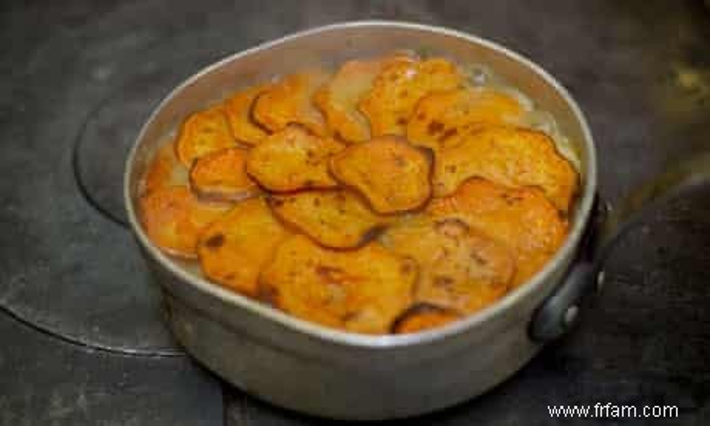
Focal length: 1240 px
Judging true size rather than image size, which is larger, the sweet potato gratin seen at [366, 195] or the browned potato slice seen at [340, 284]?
the sweet potato gratin
